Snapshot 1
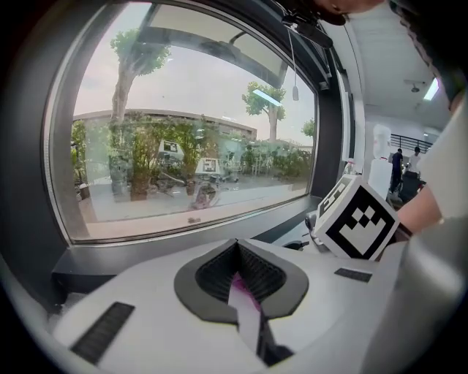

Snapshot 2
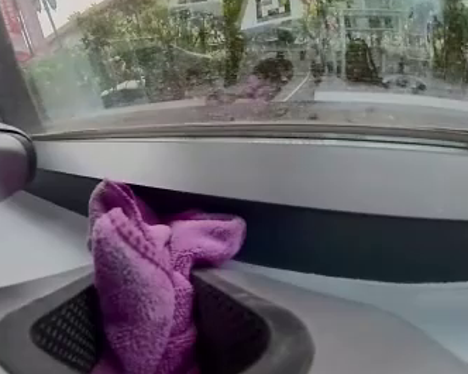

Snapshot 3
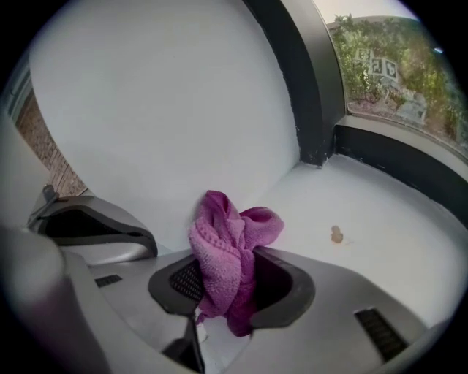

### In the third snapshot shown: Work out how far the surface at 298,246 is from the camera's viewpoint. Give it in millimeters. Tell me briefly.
100 mm.

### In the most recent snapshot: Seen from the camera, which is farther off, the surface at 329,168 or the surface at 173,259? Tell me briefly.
Probably the surface at 329,168.

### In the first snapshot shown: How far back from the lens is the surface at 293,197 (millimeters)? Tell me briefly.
The surface at 293,197 sits about 449 mm away.

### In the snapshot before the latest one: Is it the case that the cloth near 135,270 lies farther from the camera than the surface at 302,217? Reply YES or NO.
NO

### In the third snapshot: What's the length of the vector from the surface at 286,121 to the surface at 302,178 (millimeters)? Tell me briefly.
About 88 mm apart.

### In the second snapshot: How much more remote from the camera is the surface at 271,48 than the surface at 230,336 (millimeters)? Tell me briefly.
Around 59 mm deeper.

